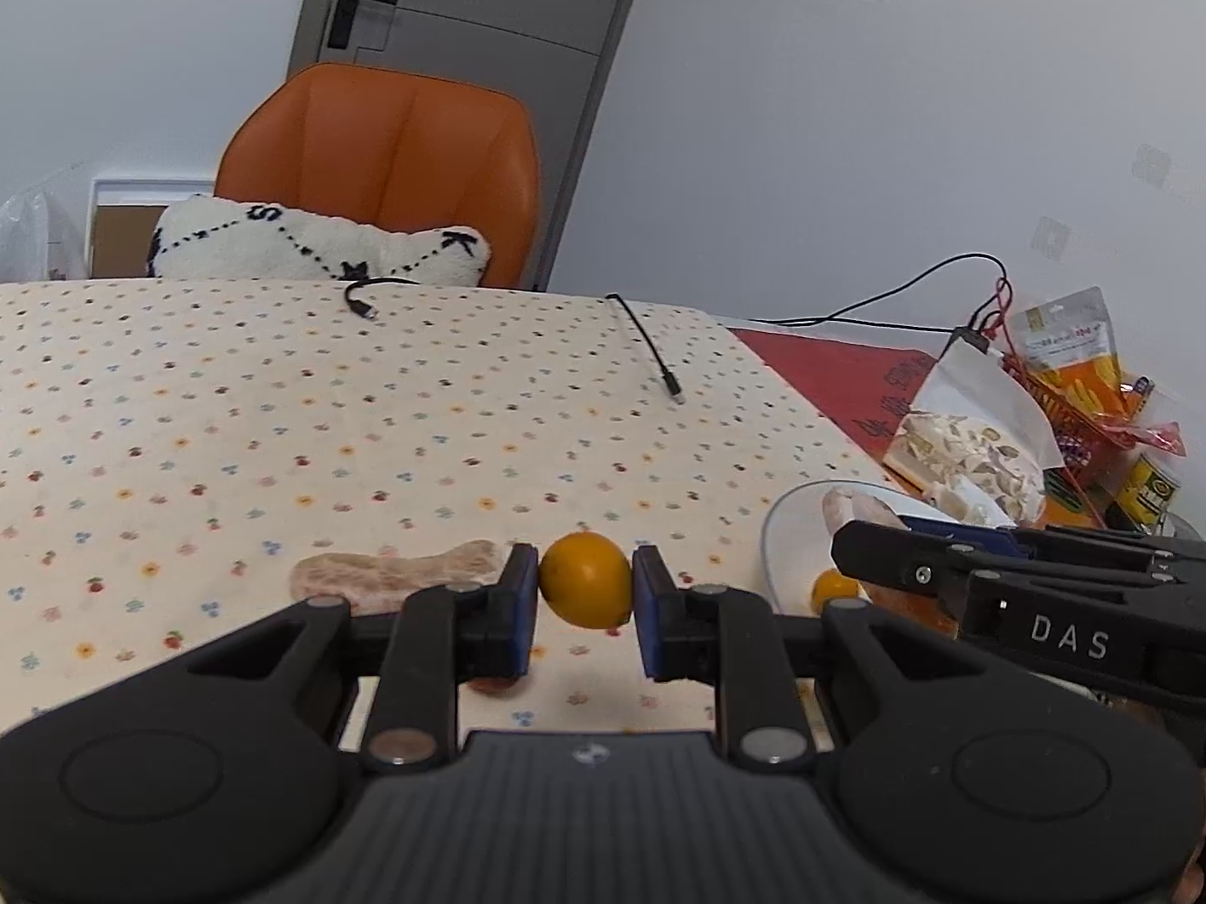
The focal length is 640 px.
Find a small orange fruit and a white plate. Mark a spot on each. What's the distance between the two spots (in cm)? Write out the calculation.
Small orange fruit: at (586, 579), depth ≈ 14.4 cm
White plate: at (784, 532), depth ≈ 30.0 cm
Offset in the image plane ≈ 10.0 cm
Depth offset = 30.0 − 14.4 = 15.6 cm
Total distance = √(offset in the image plane² + depth offset²) = √(10.0² + 15.6²) = 18.5 cm
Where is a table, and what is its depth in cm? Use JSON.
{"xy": [256, 421], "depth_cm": 30.4}
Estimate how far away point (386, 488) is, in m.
0.294
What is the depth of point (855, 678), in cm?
7.5
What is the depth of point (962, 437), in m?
0.433
